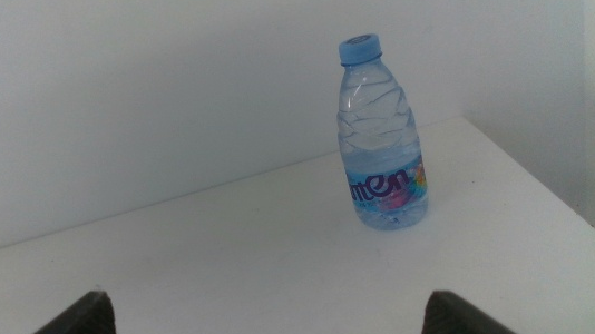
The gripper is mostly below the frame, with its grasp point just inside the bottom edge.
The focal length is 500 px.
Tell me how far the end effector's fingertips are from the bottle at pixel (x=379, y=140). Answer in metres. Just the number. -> 0.309
